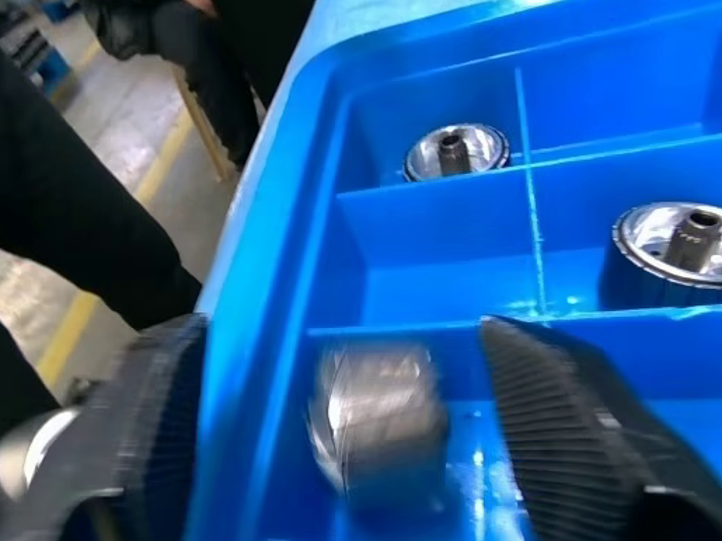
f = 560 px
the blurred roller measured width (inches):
1
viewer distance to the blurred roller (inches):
4
